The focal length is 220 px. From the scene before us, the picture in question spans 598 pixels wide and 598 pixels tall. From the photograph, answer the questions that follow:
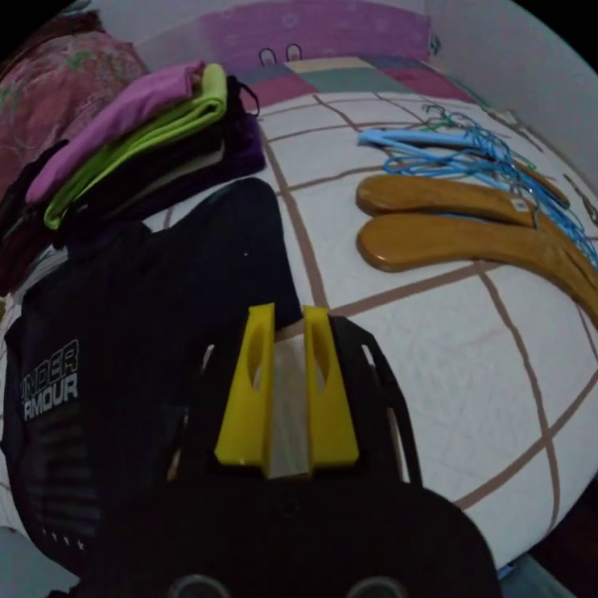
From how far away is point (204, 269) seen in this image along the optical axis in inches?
12.74

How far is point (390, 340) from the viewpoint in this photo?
25.8 cm

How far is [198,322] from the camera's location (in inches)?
11.24

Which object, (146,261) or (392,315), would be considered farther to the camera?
(146,261)

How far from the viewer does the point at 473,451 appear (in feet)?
0.58

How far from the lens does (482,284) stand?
0.28 m

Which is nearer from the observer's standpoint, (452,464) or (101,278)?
(452,464)

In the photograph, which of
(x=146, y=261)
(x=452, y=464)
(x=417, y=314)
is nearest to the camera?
(x=452, y=464)

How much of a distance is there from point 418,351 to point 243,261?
264 mm

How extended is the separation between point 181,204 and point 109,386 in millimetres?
399

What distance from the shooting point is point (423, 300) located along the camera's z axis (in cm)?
27.7

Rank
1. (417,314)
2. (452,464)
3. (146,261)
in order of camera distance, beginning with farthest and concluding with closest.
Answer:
(146,261), (417,314), (452,464)

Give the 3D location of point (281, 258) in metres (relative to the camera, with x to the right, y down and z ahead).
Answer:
(-0.025, -0.058, 0.320)

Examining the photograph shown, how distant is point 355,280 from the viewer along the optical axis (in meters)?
0.30

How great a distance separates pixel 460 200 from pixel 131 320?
59.0 centimetres

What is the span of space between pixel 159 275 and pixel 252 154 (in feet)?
1.05

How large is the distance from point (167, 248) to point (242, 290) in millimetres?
190

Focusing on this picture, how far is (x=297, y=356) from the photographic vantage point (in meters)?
0.26

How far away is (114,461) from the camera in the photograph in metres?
0.20

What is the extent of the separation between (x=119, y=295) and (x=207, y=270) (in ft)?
0.63

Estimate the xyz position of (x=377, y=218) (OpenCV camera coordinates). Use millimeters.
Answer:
(116, -122, 318)

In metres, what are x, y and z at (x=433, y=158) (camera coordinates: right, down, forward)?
(0.300, -0.329, 0.415)
